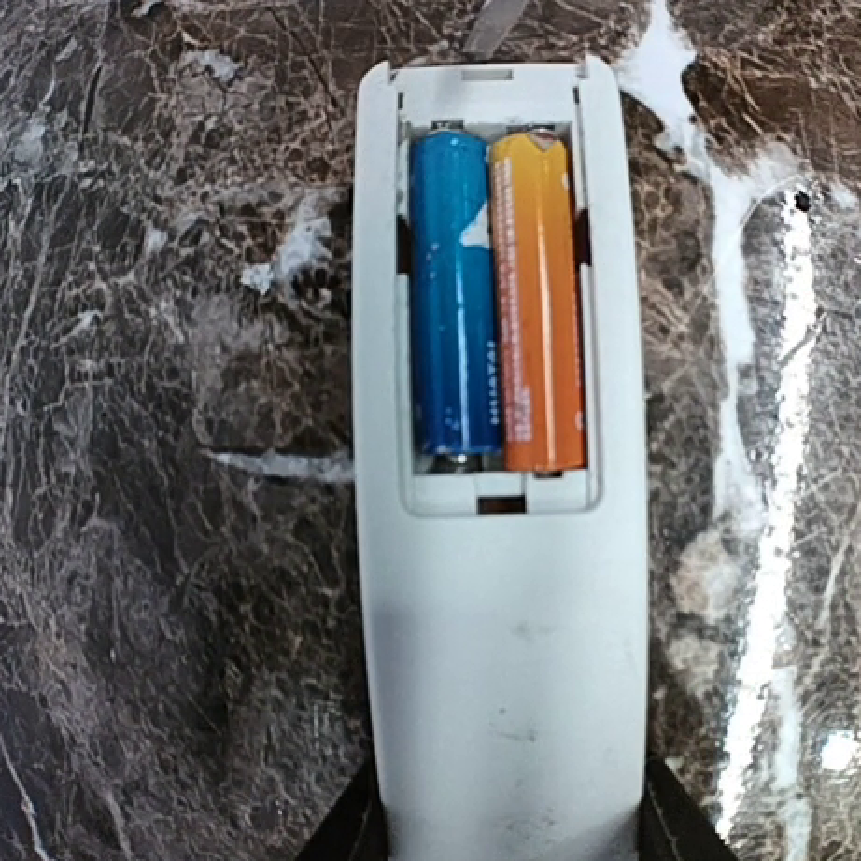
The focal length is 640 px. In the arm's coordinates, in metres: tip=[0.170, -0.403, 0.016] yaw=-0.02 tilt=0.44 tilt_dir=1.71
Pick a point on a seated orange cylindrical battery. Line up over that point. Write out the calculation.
Seated orange cylindrical battery: pixel (529, 161)
Spot straight below the gripper: (515, 782)
Gap right in the picture ≈ 0.004 m
Gap up in the picture ≈ 0.088 m
Picture right, in the arm's axes = (cos(yaw), sin(yaw)) = (cos(-0.02), sin(-0.02)) = (1.000, -0.020)
Picture up, in the arm's axes = (-sin(yaw), cos(yaw)) = (0.020, 1.000)
Move = gap right × picture right + gap up × picture up = 0.004 × (1.000, -0.020) + 0.088 × (0.020, 1.000) = (0.006, 0.088) m
Target = tip + move = (0.170, -0.403) + (0.006, 0.088) = (0.176, -0.315) m
Length of the move = √(0.006² + 0.088²) = 0.088 m
Lined up before moving (within 0.02 m)? 0.088 ≥ 0.02, so no
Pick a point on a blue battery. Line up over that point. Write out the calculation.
Blue battery: pixel (454, 327)
Spot straight below the gripper: (515, 782)
Gap right in the picture ≈ -0.004 m
Gap up in the picture ≈ 0.067 m
Picture right, in the arm's axes = (cos(yaw), sin(yaw)) = (cos(-0.02), sin(-0.02)) = (1.000, -0.020)
Picture up, in the arm's axes = (-sin(yaw), cos(yaw)) = (0.020, 1.000)
Move = gap right × picture right + gap up × picture up = -0.004 × (1.000, -0.020) + 0.067 × (0.020, 1.000) = (-0.003, 0.067) m
Target = tip + move = (0.170, -0.403) + (-0.003, 0.067) = (0.167, -0.336) m
Length of the move = √((-0.003)² + 0.067²) = 0.067 m
Lined up before moving (within 0.02 m)? 0.067 ≥ 0.02, so no
